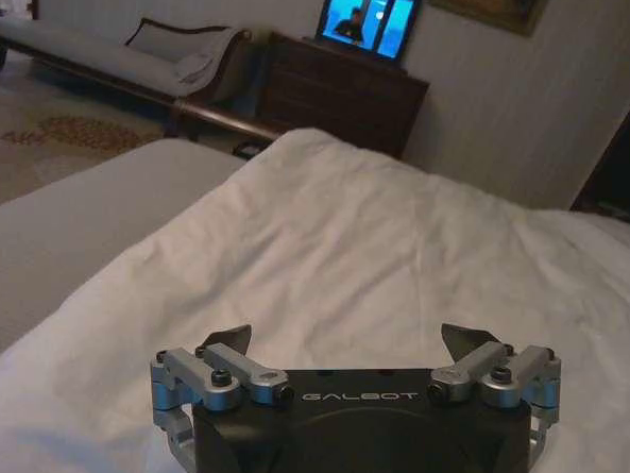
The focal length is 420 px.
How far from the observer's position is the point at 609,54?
294.5 cm

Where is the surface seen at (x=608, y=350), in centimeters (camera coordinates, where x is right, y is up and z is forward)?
(56.3, -21.9, 78.5)

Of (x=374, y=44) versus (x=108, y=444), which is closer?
(x=108, y=444)

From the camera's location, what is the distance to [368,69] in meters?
2.799

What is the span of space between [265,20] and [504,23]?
1.760m

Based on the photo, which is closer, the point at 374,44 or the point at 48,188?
the point at 48,188

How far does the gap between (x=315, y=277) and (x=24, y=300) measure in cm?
49.6

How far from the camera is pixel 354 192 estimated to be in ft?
3.706

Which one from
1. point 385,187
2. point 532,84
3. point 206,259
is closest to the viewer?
point 206,259

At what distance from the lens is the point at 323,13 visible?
10.106ft

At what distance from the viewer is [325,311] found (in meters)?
0.642

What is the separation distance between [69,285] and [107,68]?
257.3 centimetres

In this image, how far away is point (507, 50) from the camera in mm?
3036

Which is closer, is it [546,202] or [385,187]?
[385,187]

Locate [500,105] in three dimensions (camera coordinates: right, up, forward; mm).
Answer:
(1436, 1008, 3190)

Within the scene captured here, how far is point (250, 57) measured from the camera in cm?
290.6

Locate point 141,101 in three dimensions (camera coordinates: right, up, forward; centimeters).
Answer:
(-135.1, 105.4, 329.9)

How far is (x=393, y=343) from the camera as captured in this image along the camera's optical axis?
614 millimetres

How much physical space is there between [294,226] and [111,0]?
3.431 m

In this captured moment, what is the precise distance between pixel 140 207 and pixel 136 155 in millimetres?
365

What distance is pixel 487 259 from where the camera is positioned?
1.002m

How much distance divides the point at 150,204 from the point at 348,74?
2089 mm

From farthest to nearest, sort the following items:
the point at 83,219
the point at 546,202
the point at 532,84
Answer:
the point at 546,202 → the point at 532,84 → the point at 83,219
